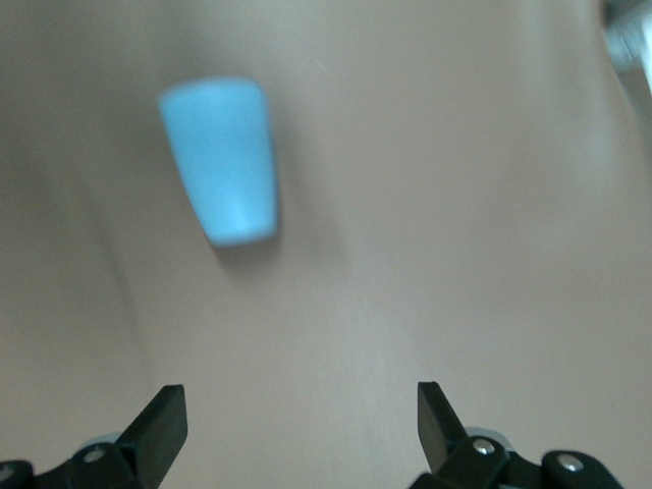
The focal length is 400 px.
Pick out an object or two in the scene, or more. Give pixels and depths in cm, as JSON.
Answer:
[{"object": "tapered wall", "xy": [222, 160], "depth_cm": 27.9}]

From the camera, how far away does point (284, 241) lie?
32.6cm

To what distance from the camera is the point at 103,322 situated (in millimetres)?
316

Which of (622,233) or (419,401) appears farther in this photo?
(622,233)

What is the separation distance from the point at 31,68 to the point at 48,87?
19 millimetres

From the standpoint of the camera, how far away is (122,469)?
0.10 m

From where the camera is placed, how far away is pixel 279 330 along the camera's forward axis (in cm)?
32.8

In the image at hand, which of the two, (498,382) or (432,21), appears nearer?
(432,21)

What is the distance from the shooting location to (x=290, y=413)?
0.33 meters

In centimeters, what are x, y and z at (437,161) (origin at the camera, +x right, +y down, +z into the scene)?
(9.0, -7.0, 32.7)

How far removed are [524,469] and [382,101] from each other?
0.923 feet

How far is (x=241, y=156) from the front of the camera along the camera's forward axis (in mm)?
283

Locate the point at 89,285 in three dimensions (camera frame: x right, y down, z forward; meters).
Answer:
(-0.193, 0.032, 0.316)

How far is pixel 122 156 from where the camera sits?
31.4cm

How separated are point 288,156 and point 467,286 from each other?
0.611ft

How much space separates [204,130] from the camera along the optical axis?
0.27 meters

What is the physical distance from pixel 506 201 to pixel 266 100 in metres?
0.22
